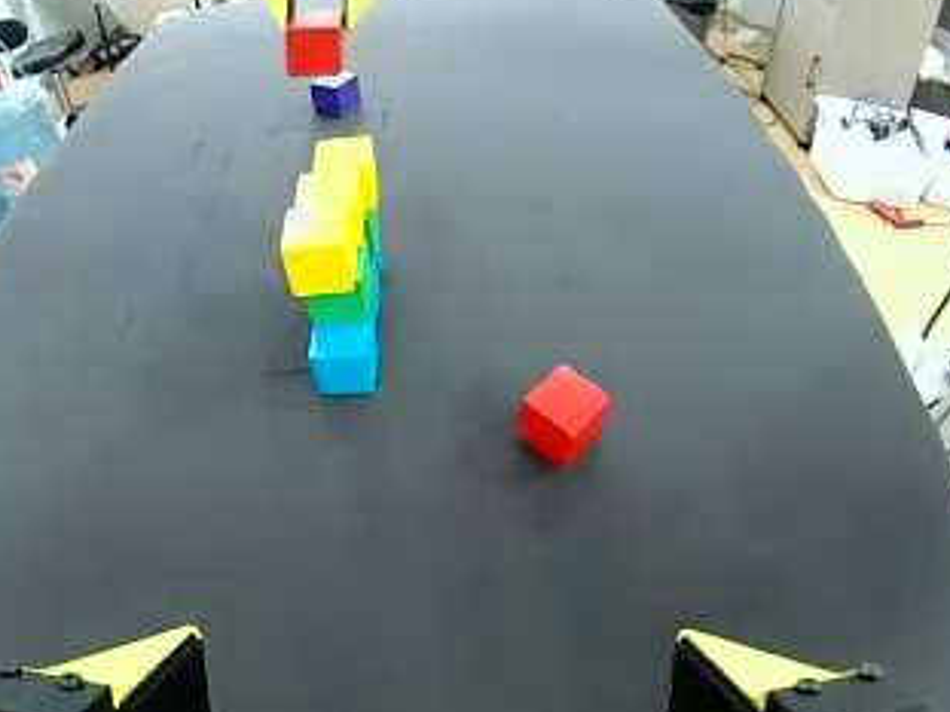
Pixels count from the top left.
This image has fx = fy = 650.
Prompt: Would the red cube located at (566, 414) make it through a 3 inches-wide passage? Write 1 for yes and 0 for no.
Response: 1

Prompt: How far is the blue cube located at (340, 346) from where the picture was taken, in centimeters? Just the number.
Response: 31.8

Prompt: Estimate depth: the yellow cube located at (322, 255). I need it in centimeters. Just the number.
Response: 28.1

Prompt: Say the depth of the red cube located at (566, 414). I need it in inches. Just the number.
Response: 11.5

